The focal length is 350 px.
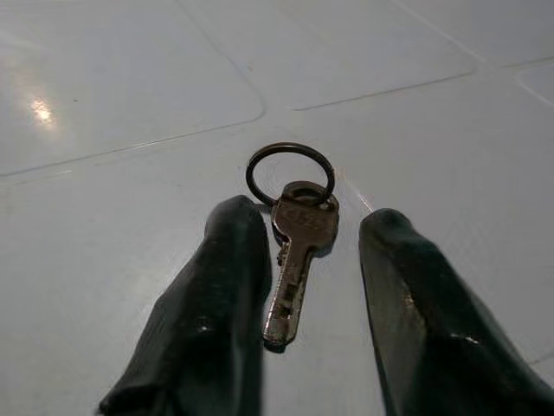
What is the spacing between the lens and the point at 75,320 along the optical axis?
8.9 cm

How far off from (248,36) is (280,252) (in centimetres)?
12.7

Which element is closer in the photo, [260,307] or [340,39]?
[260,307]

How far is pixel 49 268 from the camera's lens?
9.8 cm

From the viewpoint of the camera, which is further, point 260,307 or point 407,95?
point 407,95

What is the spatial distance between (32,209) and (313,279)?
0.295 ft

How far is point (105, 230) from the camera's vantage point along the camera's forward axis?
0.350 feet

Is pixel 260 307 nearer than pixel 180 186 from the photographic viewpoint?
Yes

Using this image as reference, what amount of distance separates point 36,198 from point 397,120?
13.9 centimetres

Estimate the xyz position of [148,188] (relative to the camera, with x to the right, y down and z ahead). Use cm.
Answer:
(-4.3, -0.5, 11.7)

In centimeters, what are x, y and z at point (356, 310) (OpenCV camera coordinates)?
(2.1, 2.9, 9.3)

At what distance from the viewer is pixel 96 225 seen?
0.352 feet

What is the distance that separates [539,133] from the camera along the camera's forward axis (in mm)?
154

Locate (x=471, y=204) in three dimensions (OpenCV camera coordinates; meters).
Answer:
(0.069, 0.000, 0.125)

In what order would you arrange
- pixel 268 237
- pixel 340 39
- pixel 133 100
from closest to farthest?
pixel 268 237, pixel 133 100, pixel 340 39

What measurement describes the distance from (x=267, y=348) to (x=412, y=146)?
0.099 m

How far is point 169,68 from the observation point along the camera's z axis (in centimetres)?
15.9

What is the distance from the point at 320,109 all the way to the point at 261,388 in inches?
4.32

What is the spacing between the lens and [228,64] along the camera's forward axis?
0.537 feet

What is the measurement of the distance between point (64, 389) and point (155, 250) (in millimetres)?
39

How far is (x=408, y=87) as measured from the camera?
164 mm

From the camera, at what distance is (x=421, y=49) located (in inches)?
7.33

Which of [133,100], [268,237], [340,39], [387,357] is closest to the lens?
[387,357]
